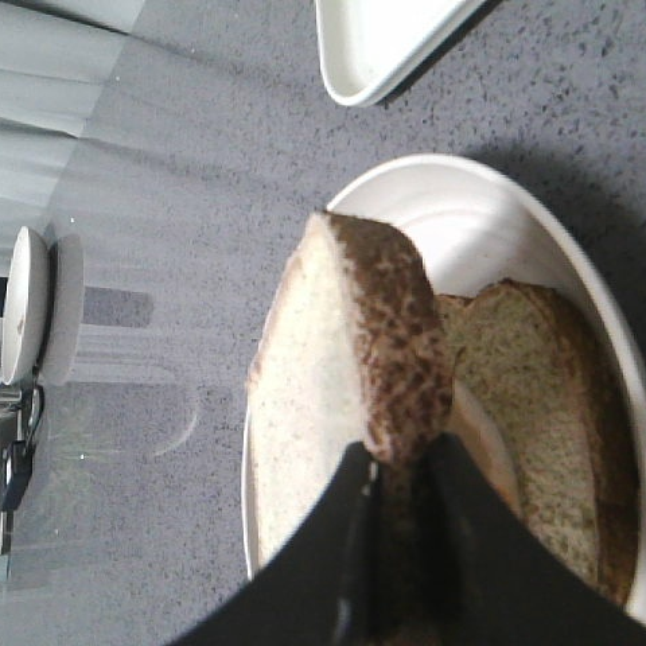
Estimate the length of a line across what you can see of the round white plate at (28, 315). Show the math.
Physical size ~ 19.7 cm
Opposite edges: (17, 379), (34, 231)
Apparent size = sqrt((34 - 17)**2 + (379 - 231)**2) = 149 px
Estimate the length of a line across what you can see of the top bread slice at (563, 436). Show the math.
Physical size ~ 7.7 cm
Opposite edges: (493, 285), (631, 582)
Apparent size = sqrt((631 - 493)**2 + (582 - 285)**2) = 327 px
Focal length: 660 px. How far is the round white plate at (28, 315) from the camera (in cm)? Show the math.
Depth = focal length * physical size / apparent size = 660 * 19.7 / 149 = 87.3 cm
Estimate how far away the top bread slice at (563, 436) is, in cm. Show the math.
Depth = focal length * physical size / apparent size = 660 * 7.7 / 327 = 15.5 cm
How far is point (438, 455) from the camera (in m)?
0.10
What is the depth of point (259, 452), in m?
0.23
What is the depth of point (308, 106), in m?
0.33
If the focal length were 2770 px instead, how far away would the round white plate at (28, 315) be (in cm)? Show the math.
Depth = focal length * physical size / apparent size = 2770 * 19.7 / 149 = 366.2 cm
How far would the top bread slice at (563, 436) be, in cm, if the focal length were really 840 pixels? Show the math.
Depth = focal length * physical size / apparent size = 840 * 7.7 / 327 = 19.8 cm
